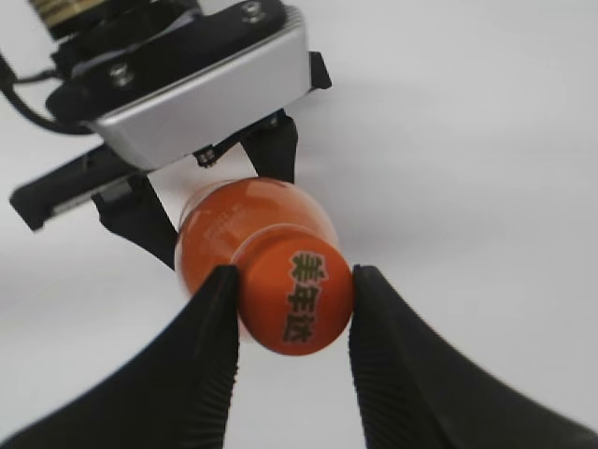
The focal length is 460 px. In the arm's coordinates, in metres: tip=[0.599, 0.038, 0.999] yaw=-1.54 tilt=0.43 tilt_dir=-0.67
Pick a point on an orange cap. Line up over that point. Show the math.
Orange cap: at (296, 293)
Spot straight below the gripper: (296, 303)
Offset right in the picture ≈ -0.004 m
Offset up in the picture ≈ 0.006 m
Picture right, in the arm's axes = (cos(yaw), sin(yaw)) = (cos(-1.54), sin(-1.54)) = (0.031, -1.000)
Picture up, in the arm's axes = (-sin(yaw), cos(yaw)) = (1.000, 0.031)
Move = offset right · picture right + offset up · picture up = -0.004 · (0.031, -1.000) + 0.006 · (1.000, 0.031) = (0.006, 0.004) m
Goal = tip + move = (0.599, 0.038) + (0.006, 0.004) = (0.605, 0.042) m
Length of the move = √(0.006² + 0.004²) = 0.007 m
Lined up before the move (within 0.02 m)? 0.007 < 0.02, so yes
